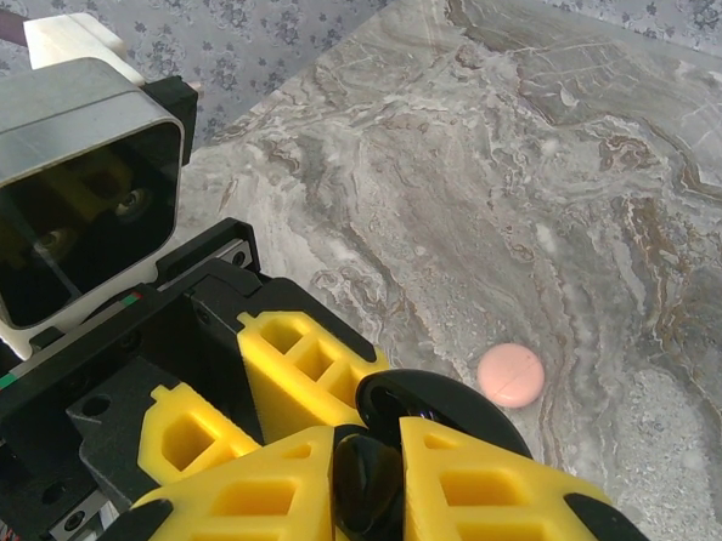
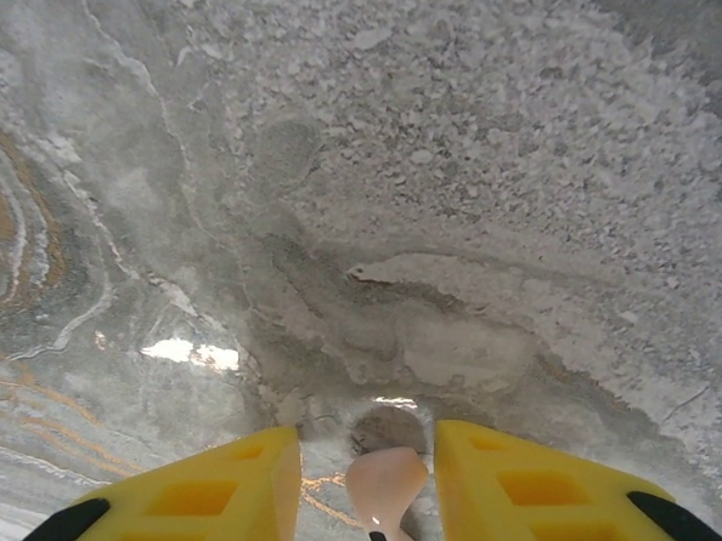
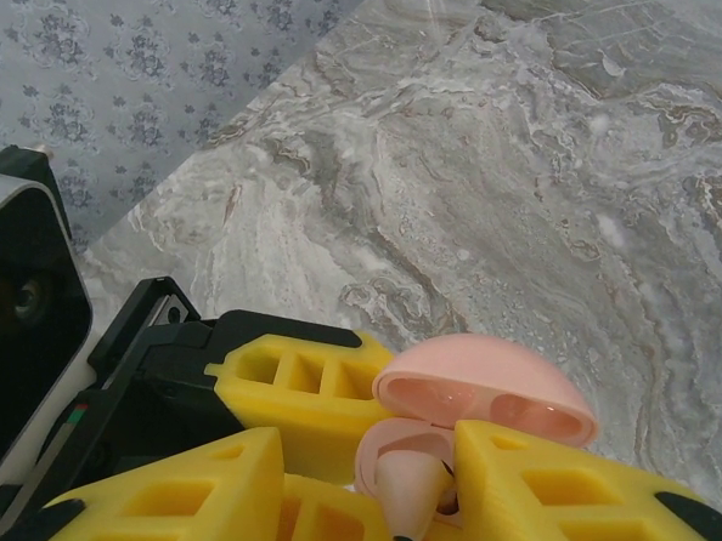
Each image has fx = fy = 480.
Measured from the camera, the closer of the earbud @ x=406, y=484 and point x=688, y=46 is the earbud @ x=406, y=484.
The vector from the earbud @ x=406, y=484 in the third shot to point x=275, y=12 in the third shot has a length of sixty-six centimetres.
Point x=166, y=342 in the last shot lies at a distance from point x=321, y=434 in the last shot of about five centimetres.
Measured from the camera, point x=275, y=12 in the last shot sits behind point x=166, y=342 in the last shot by forty-eight centimetres.
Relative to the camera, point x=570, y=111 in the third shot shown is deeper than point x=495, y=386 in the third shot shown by thirty-four centimetres.
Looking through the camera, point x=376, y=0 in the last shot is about sixty-one centimetres away.
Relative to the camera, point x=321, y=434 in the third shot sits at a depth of twelve centimetres.
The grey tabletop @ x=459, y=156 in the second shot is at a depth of eight centimetres.
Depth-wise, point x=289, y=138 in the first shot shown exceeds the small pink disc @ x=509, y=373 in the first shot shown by twenty-five centimetres.
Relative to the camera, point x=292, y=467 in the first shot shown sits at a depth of seven centimetres.
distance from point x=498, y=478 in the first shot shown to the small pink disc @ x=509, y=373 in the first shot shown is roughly thirty centimetres
